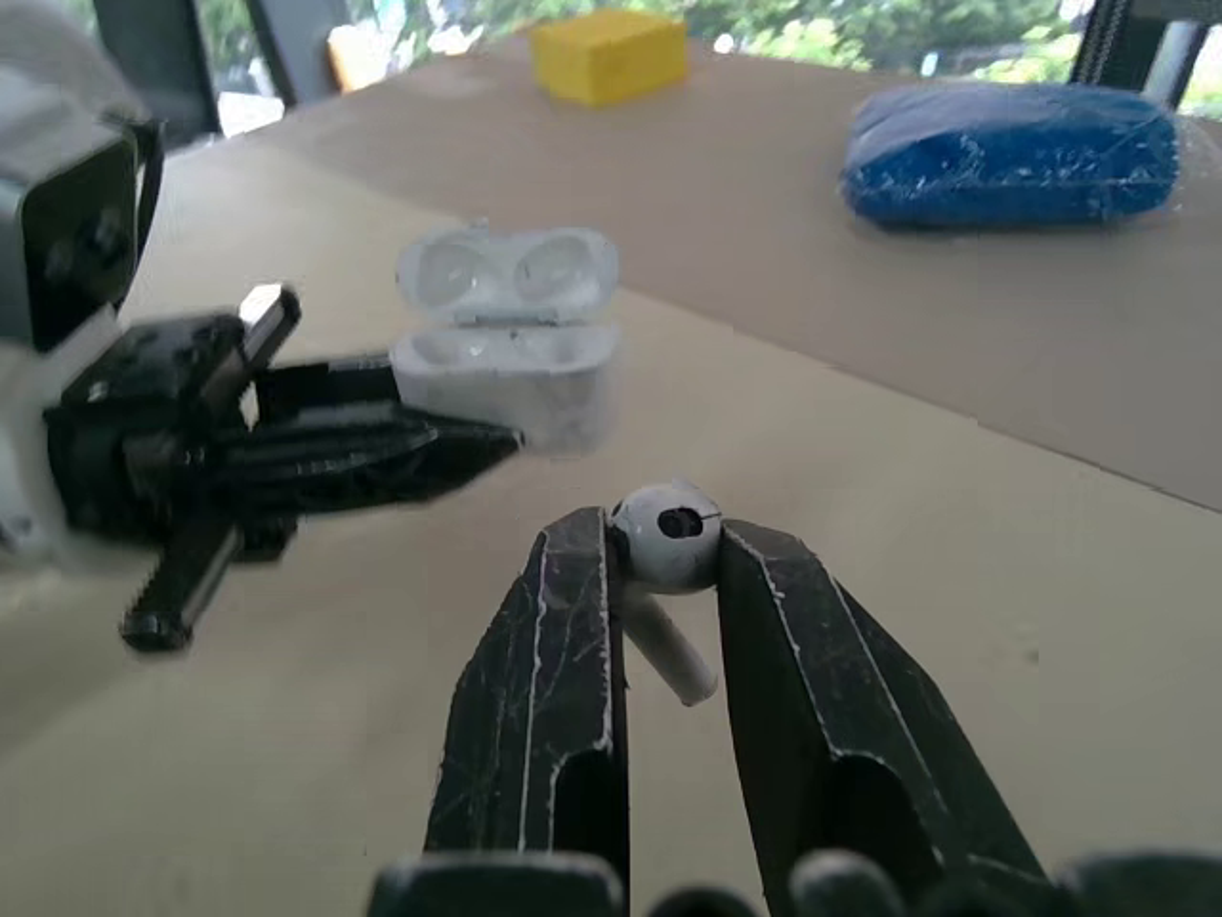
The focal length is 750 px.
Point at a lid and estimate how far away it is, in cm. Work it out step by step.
Pixel: (468, 276)
Edges: (398, 274), (617, 274)
Span in the image = 617 − 398 = 219 px
Actual span ≈ 5.1 cm
Distance from the camera = focal length × actual span / span in the image = 750 × 5.1 / 219 = 17.5 cm
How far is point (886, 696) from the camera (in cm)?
6.4
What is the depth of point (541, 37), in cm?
62.9
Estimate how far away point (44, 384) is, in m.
0.17
